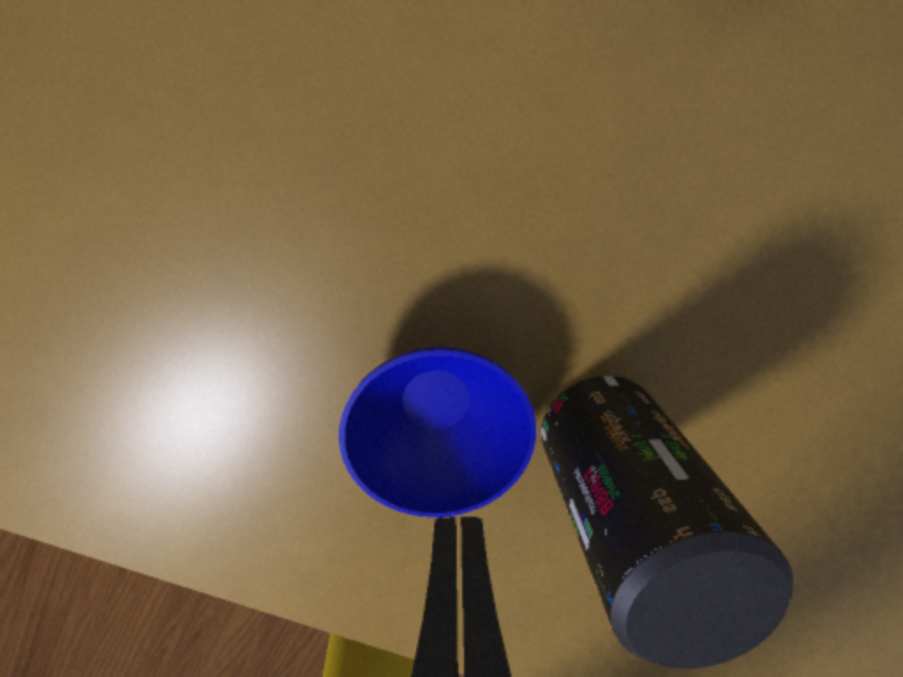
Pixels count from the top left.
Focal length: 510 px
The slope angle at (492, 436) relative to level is 50°.
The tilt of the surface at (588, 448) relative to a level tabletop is 90°.
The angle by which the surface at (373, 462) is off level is 62°.
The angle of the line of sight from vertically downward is 23°.
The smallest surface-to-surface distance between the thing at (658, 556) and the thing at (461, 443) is 0.014 m.
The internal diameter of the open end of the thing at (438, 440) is 0.088 m.
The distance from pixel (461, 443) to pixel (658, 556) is 0.126 m.
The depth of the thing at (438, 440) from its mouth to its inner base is 0.037 m.
